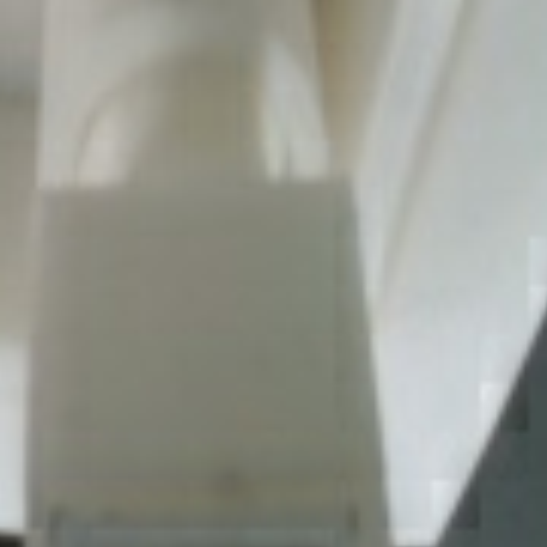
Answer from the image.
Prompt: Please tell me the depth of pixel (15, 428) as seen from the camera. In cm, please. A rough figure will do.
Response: Somewhere near 13 cm.

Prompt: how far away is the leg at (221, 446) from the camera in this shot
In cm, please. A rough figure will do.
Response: Depth: 7 cm.

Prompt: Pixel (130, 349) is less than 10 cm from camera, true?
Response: Yes

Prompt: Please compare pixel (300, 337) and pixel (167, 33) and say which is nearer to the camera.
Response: The nearer one is pixel (300, 337).

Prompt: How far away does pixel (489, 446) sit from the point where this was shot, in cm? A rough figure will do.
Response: Roughly 19 cm.

